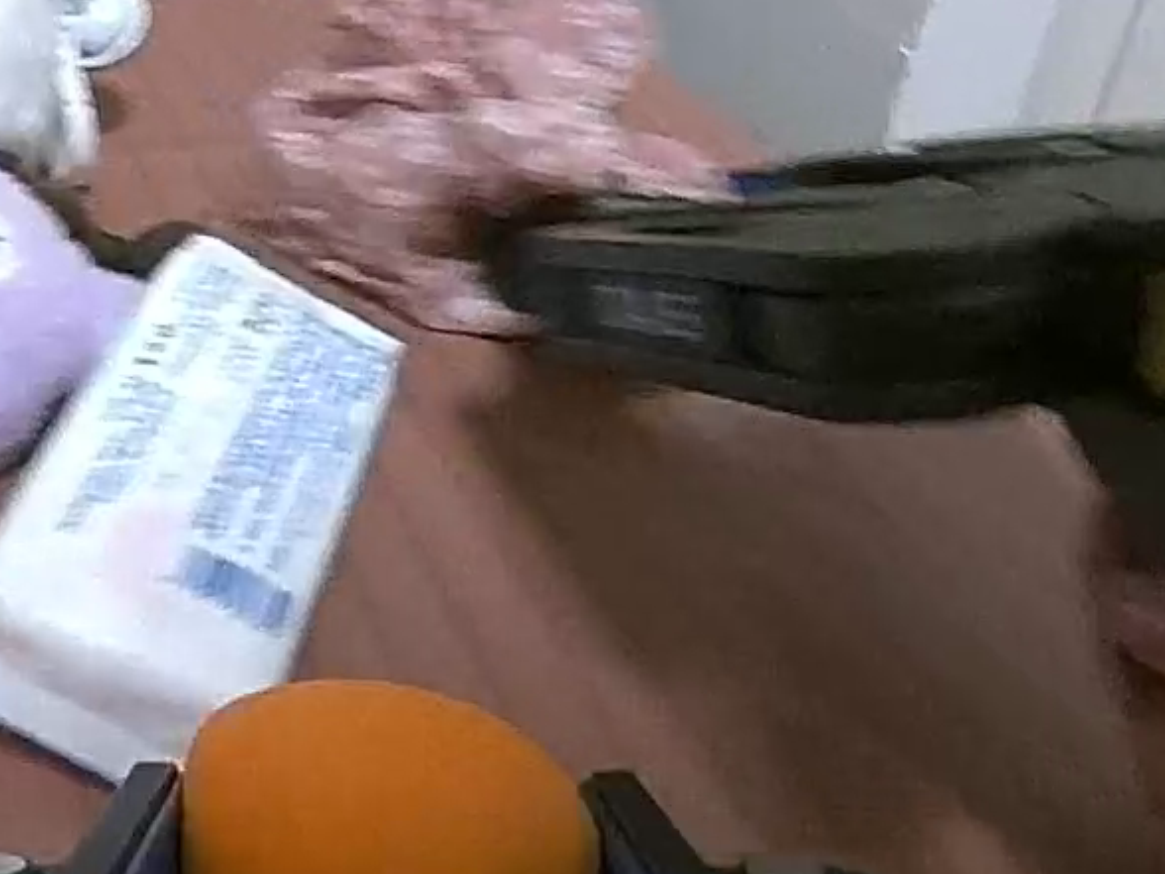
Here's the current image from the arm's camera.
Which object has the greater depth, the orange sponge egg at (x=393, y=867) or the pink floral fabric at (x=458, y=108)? The more distant is the pink floral fabric.
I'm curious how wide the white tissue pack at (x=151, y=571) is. Best guess: 4.2 cm.
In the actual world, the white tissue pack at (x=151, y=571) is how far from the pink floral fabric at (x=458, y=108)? I'd say 12.0 cm.
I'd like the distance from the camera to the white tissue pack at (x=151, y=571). The white tissue pack at (x=151, y=571) sits about 18.9 cm away.
